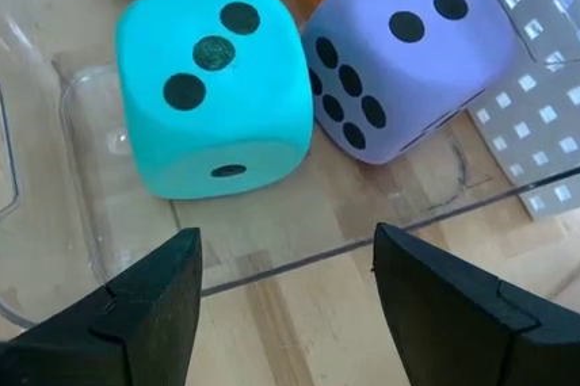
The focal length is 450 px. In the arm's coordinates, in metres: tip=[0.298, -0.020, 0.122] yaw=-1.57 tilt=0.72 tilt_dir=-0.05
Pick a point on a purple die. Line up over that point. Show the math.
Purple die: at (409, 41)
Going straight down, the gripper lands at: (263, 302)
Gap right in the picture ≈ 0.061 m
Gap up in the picture ≈ 0.106 m
Picture right, in the arm's axes = (cos(yaw), sin(yaw)) = (cos(-1.57), sin(-1.57)) = (0.001, -1.000)
Picture up, in the arm's axes = (-sin(yaw), cos(yaw)) = (1.000, 0.001)
Move = gap right × picture right + gap up × picture up = 0.061 × (0.001, -1.000) + 0.106 × (1.000, 0.001) = (0.106, -0.061) m
New position = tip + move = (0.298, -0.020) + (0.106, -0.061) = (0.404, -0.081) m
Distance to move = √(0.106² + (-0.061)²) = 0.122 m
Already lined up (within 0.02 m)? 0.122 ≥ 0.02, so no
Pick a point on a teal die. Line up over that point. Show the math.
Teal die: at (213, 71)
Going straight down, the gripper lands at: (263, 302)
Gap right in the picture ≈ -0.026 m
Gap up in the picture ≈ 0.084 m
Picture right, in the arm's axes = (cos(yaw), sin(yaw)) = (cos(-1.57), sin(-1.57)) = (0.001, -1.000)
Picture up, in the arm's axes = (-sin(yaw), cos(yaw)) = (1.000, 0.001)
Move = gap right × picture right + gap up × picture up = -0.026 × (0.001, -1.000) + 0.084 × (1.000, 0.001) = (0.084, 0.026) m
New position = tip + move = (0.298, -0.020) + (0.084, 0.026) = (0.382, 0.006) m
Distance to move = √(0.084² + 0.026²) = 0.088 m
Already lined up (within 0.02 m)? 0.088 ≥ 0.02, so no
